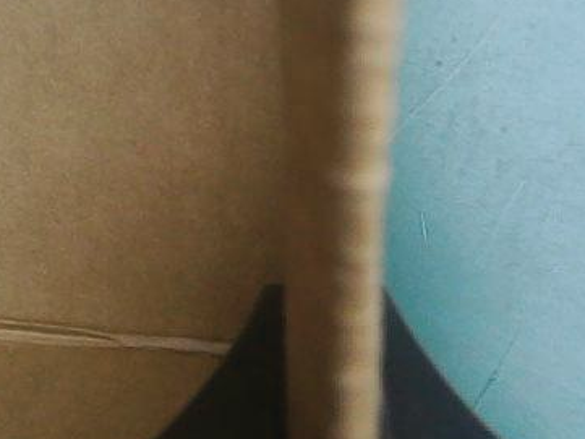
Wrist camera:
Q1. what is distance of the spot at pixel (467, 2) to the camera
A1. Somewhere near 26.4 centimeters.

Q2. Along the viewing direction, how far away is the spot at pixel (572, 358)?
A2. Roughly 26.7 centimeters from the viewpoint.

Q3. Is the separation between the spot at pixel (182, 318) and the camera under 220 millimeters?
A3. yes

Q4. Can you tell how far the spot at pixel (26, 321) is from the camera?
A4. 17.7 centimeters, roughly.

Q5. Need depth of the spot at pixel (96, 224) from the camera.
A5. Roughly 16.7 centimeters from the viewpoint.

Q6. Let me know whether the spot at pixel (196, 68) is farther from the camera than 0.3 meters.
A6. no

